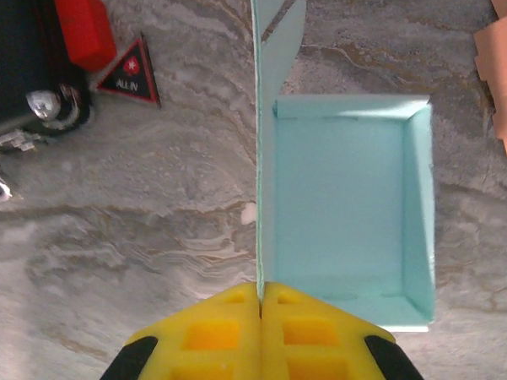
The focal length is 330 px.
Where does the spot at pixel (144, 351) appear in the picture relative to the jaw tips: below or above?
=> In the picture, the spot at pixel (144, 351) is below the jaw tips.
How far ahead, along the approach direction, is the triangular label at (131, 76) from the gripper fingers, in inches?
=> Roughly 9 in ahead of the tips.
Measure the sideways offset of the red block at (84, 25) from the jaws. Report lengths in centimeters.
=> Should be 14 cm to the left.
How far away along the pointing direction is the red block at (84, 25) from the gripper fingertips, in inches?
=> Roughly 9 in ahead of the tips.
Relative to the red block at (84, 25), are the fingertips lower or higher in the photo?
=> The fingertips are lower in the photo.
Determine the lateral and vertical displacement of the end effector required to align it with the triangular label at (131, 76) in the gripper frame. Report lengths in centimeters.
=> The alignment correction needed for the triangular label at (131, 76) in the end effector's frame is 11 cm to the left and 3 cm up.
